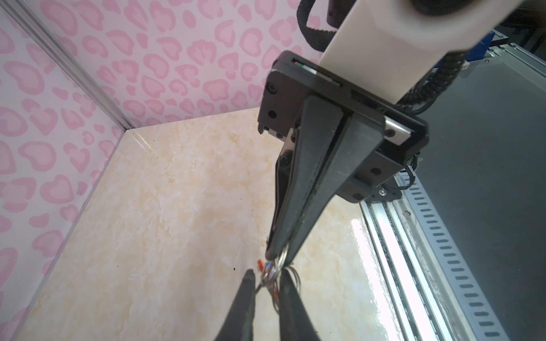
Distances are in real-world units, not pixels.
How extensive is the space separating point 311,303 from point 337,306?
4.2 centimetres

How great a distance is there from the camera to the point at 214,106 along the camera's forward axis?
707 millimetres

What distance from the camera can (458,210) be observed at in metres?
0.361

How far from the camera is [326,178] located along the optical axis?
94 millimetres

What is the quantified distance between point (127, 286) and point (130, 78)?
0.561 m

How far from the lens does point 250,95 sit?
682 mm

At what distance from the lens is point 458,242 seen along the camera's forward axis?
334 mm

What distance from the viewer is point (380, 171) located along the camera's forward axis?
136 millimetres

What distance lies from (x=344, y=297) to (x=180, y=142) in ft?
1.864

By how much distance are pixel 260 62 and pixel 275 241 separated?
24.40 inches

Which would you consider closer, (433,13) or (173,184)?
(433,13)

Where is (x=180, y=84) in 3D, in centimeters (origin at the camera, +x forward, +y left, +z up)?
(63.4, 28.2, 26.7)

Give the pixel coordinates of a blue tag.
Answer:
[268,264]

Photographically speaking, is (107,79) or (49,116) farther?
(107,79)

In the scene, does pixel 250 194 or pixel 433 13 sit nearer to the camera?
pixel 433 13

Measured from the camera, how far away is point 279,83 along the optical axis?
0.372 ft

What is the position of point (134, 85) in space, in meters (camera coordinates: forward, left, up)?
(0.628, 0.428, 0.260)

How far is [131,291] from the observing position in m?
0.384
